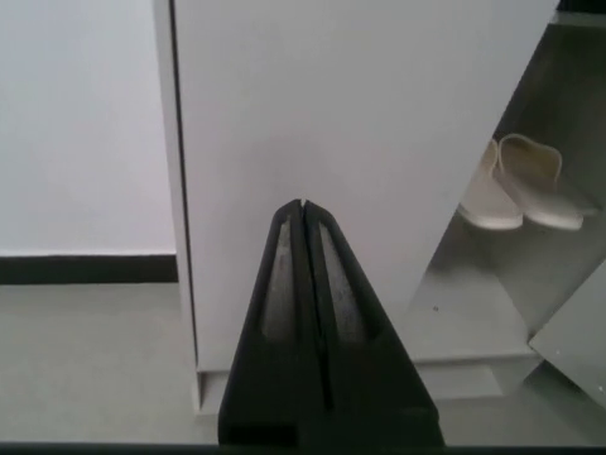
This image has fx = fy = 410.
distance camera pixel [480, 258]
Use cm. about 70.6 cm
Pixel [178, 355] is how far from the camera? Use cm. about 63.9 cm
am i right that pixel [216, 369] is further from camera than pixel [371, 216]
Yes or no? yes
